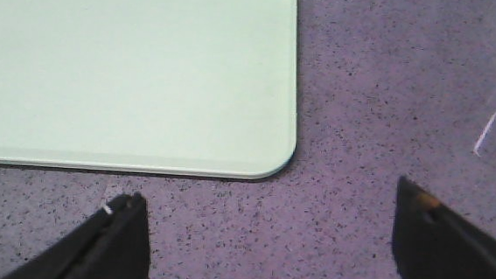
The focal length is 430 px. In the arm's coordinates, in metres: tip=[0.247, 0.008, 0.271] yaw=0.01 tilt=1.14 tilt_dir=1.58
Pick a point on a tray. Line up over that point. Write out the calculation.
Tray: at (119, 68)
Where the gripper would land: below the image
Error right in the image ≈ -0.130 m
Error up in the image ≈ 0.231 m
Image right, in the arm's axes = (cos(yaw), sin(yaw)) = (cos(0.01), sin(0.01)) = (1.000, 0.010)
Image up, in the arm's axes = (-sin(yaw), cos(yaw)) = (-0.010, 1.000)
Move = error right × image right + error up × image up = -0.130 × (1.000, 0.010) + 0.231 × (-0.010, 1.000) = (-0.132, 0.230) m
Goal = tip + move = (0.247, 0.008) + (-0.132, 0.230) = (0.115, 0.238) m
Length of the move = √((-0.132)² + 0.230²) = 0.265 m
Lined up already (within 0.02 m)? 0.265 ≥ 0.02, so no
